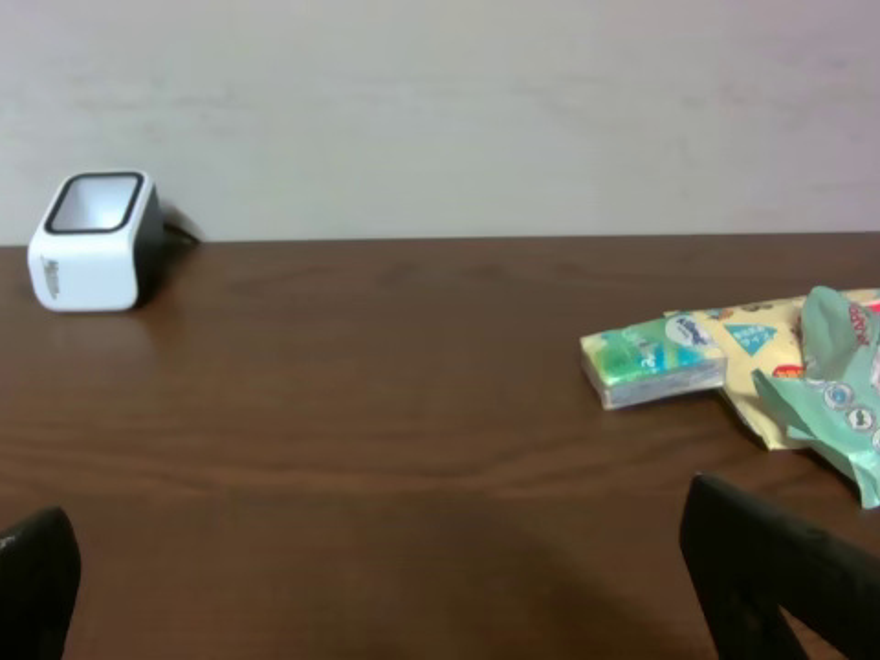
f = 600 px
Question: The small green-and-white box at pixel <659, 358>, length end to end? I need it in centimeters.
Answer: Approx. 7.9 centimeters

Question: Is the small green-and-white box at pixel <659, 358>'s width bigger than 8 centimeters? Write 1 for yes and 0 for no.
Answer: 0

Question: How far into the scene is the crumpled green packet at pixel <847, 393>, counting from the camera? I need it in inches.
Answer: Approx. 12.5 inches

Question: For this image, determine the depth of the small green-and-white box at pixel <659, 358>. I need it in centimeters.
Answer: Approx. 36.5 centimeters

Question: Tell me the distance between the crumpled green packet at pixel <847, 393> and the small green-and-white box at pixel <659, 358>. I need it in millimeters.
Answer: Approx. 94 millimeters

